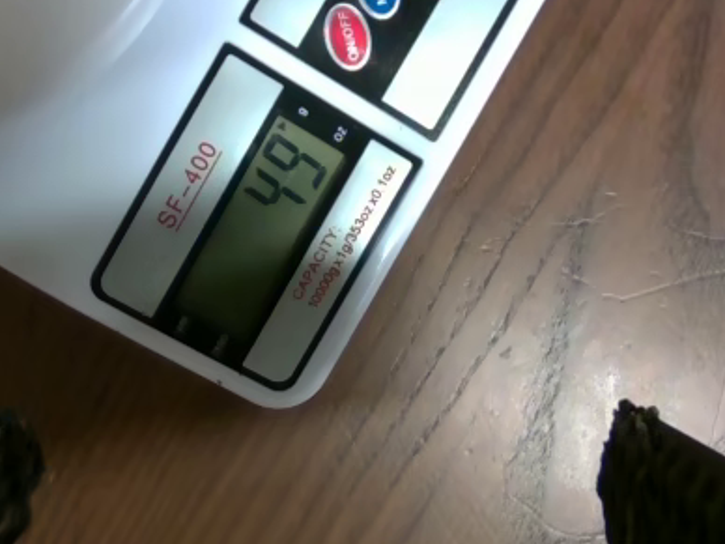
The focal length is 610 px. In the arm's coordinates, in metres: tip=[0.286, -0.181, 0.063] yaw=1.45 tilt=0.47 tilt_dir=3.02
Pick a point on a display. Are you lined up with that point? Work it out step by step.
Display: pixel (249, 255)
Going straight down, the gripper lands at: (321, 373)
Error right in the image ~ -0.018 m
Error up in the image ~ 0.030 m
Image right, in the arm's axes = (cos(yaw), sin(yaw)) = (cos(1.45), sin(1.45)) = (0.121, 0.993)
Image up, in the arm's axes = (-sin(yaw), cos(yaw)) = (-0.993, 0.121)
Move = error right * image right + error up * image up = -0.018 * (0.121, 0.993) + 0.030 * (-0.993, 0.121) = (-0.032, -0.014) m
New position = tip + move = (0.286, -0.181) + (-0.032, -0.014) = (0.254, -0.195) m
Length of the move = sqrt((-0.032)**2 + (-0.014)**2) = 0.035 m
Lined up (within 0.02 m)? 0.035 >= 0.02, so no
